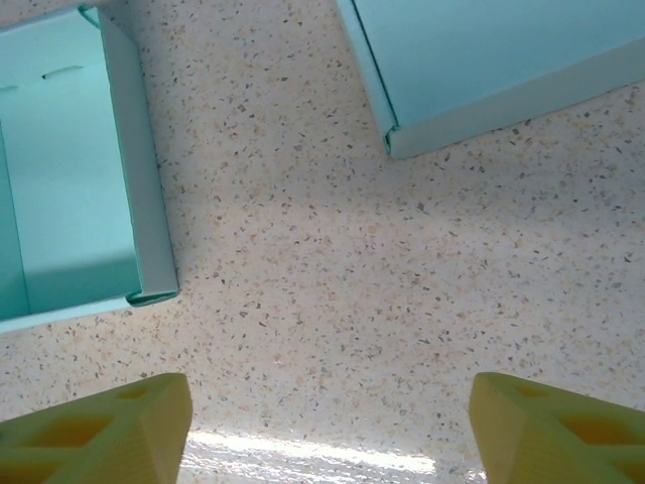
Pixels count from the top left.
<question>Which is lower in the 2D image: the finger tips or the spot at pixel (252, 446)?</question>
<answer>the spot at pixel (252, 446)</answer>
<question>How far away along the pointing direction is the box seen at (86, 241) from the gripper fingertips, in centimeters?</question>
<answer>14.1 centimeters</answer>
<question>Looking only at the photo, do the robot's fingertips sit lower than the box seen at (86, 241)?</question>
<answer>yes</answer>
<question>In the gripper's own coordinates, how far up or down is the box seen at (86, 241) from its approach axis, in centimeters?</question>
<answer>2.8 centimeters down</answer>
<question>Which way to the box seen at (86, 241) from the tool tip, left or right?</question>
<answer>left</answer>
